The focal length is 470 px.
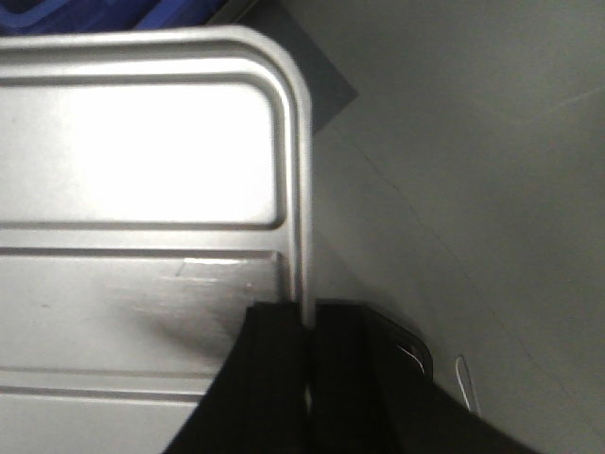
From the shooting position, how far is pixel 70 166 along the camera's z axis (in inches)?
4.80

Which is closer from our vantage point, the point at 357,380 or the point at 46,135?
the point at 357,380

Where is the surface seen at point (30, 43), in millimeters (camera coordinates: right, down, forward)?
(-62, -38, 107)

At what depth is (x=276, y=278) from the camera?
122mm

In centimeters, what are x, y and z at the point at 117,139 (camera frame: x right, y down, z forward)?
(-4.6, -1.8, 11.8)

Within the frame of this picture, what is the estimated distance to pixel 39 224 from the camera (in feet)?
0.430

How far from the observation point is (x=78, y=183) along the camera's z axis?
124 millimetres

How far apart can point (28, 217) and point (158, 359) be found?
0.055 metres

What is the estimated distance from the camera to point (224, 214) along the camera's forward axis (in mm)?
120

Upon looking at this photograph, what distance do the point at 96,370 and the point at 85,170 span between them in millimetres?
64

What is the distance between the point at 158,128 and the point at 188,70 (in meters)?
0.017

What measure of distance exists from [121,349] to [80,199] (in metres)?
0.047

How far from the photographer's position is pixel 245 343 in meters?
0.094

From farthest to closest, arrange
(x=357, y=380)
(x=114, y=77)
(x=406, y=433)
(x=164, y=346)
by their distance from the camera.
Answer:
(x=164, y=346)
(x=114, y=77)
(x=357, y=380)
(x=406, y=433)

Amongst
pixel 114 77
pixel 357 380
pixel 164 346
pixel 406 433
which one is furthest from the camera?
pixel 164 346

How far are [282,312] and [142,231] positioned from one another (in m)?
0.049

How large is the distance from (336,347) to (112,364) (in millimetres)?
83

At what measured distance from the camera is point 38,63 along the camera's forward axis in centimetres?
11.2

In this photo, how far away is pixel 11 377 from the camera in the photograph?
0.483 feet

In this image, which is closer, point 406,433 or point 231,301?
point 406,433

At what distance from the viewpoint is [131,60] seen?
10.9 cm

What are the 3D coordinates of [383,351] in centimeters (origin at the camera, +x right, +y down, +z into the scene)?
(1.5, 2.7, 8.9)
